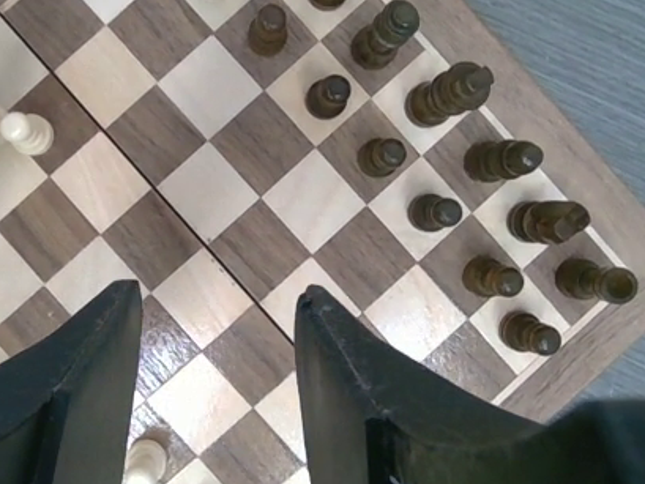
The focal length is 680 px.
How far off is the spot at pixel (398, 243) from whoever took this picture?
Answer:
28.0 cm.
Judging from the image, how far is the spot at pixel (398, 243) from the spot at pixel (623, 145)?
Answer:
11.8 cm.
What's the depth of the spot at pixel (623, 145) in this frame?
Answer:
31.9 cm.
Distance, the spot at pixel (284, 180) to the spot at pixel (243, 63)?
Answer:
4.9 cm.
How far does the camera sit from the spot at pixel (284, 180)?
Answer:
27.2 cm.
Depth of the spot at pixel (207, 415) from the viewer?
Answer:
27.1 cm.
